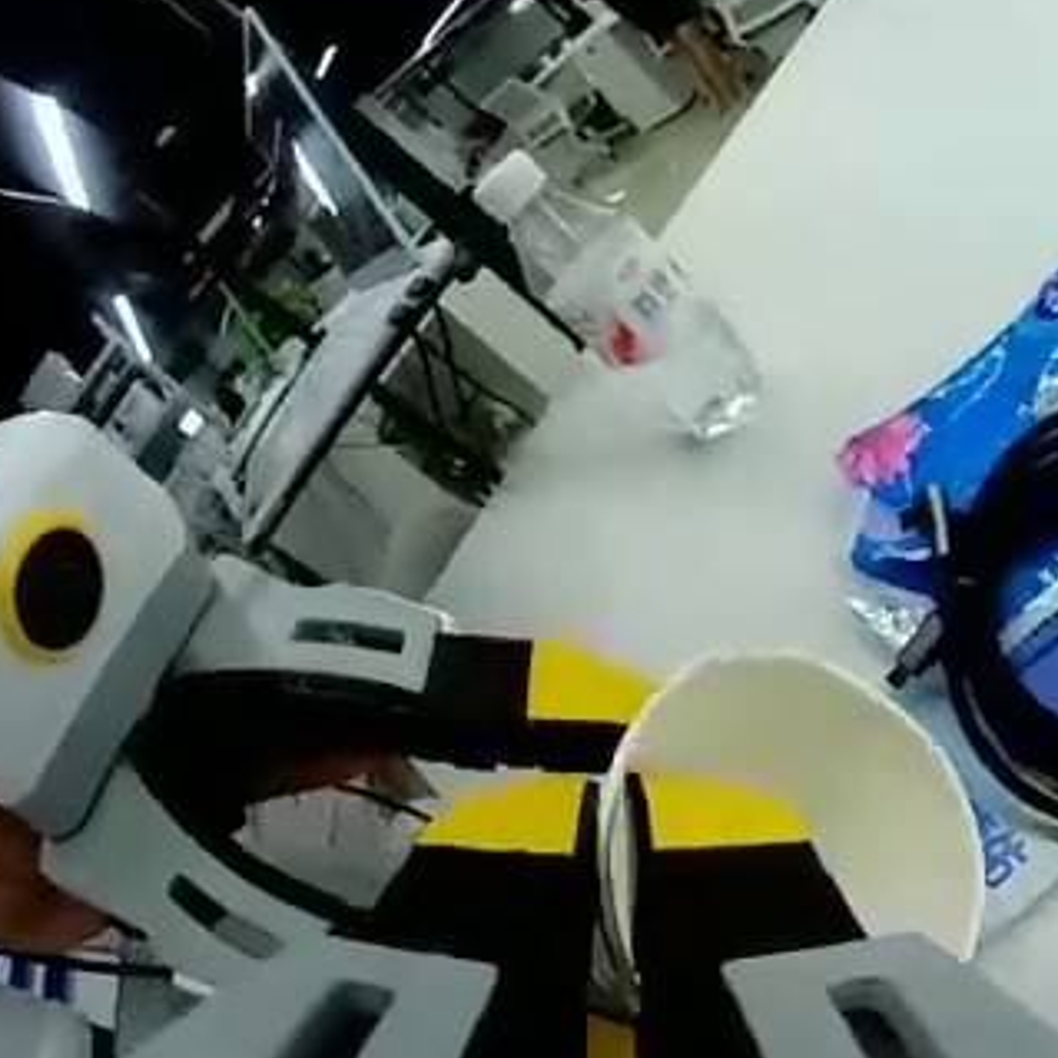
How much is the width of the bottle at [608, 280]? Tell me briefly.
The real-world width of the bottle at [608, 280] is close to 55 millimetres.
